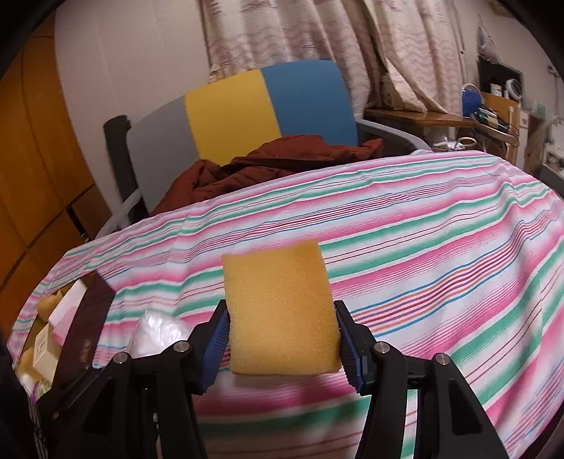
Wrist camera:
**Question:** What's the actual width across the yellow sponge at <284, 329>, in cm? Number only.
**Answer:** 5.1

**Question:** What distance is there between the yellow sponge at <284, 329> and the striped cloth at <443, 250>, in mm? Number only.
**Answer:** 217

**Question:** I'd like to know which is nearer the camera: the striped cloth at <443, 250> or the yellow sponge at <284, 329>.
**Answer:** yellow sponge

